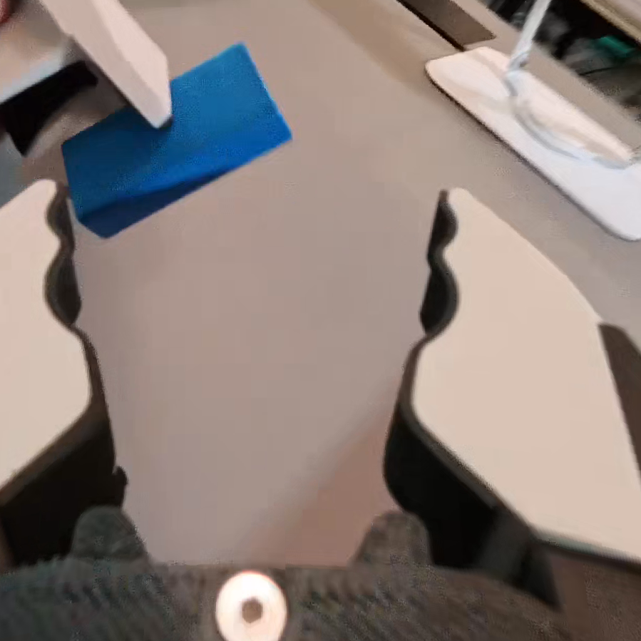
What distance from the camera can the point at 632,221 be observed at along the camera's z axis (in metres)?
0.487

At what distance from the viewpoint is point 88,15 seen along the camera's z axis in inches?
5.22

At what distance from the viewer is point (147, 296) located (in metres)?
0.240

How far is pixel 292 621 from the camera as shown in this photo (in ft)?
0.184

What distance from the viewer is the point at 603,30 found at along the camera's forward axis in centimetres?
212.8

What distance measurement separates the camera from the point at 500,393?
83mm

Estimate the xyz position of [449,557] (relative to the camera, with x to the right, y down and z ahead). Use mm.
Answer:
(15, 28, 81)

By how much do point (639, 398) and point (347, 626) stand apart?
5.2cm

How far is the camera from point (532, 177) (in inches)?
18.30

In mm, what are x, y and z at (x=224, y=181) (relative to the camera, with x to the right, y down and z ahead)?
(-53, -78, 298)

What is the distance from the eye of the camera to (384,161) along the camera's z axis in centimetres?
38.3

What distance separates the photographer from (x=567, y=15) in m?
2.125

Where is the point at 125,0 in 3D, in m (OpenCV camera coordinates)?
(-0.134, -0.221, 0.348)
